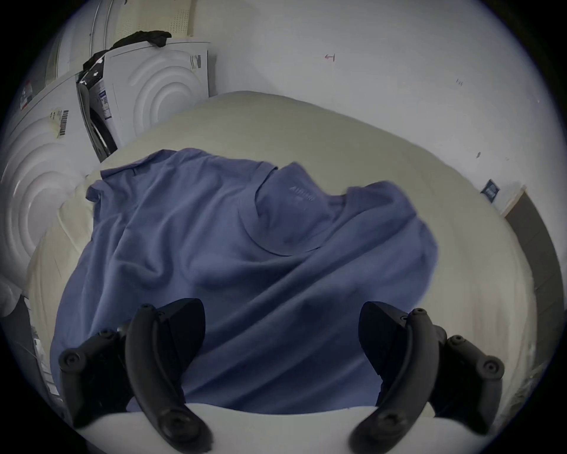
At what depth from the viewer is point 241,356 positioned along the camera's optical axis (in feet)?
0.326

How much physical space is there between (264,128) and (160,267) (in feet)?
1.140

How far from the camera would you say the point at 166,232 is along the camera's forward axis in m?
0.157

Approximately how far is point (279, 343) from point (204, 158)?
256mm

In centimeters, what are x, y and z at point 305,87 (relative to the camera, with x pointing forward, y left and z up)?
(63.5, -10.6, 69.5)

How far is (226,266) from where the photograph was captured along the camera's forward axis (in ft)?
0.479

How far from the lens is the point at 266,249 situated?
163mm

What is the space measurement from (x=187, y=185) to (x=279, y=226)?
137 millimetres

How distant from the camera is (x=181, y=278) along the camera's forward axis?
0.129 metres

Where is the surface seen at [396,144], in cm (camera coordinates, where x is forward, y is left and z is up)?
(46.7, -40.7, 30.1)

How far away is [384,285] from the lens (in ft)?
0.489

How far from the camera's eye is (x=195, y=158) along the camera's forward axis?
22.9 centimetres

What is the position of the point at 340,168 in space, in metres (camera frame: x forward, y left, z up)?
(0.269, -0.097, 0.103)

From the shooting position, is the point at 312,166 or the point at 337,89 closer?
the point at 312,166

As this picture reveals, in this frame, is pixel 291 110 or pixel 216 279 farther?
pixel 291 110

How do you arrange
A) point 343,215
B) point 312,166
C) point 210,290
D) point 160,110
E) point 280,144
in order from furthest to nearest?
1. point 160,110
2. point 280,144
3. point 312,166
4. point 343,215
5. point 210,290

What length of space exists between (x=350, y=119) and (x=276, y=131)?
0.420 meters

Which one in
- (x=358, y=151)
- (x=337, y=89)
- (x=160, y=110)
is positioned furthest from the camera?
(x=337, y=89)

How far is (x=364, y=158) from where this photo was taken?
312 mm

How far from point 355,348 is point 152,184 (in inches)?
12.57

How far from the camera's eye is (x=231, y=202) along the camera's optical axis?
19.0cm

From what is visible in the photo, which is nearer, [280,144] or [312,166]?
[312,166]

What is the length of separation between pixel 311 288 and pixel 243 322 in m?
0.065
